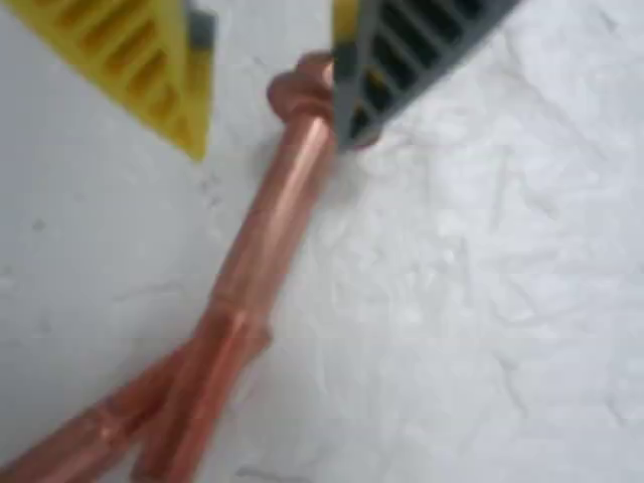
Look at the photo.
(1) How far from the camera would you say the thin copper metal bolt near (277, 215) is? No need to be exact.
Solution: It's roughly 13 cm from the lens.
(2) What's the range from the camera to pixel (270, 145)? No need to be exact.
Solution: 16 cm or so.
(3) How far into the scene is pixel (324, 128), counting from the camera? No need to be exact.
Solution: Depth: 12 cm.
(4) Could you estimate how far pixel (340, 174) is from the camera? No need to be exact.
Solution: Its depth is about 17 cm.
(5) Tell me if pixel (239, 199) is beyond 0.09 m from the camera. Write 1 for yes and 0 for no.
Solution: 1
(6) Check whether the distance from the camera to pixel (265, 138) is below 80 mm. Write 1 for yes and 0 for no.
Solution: 0
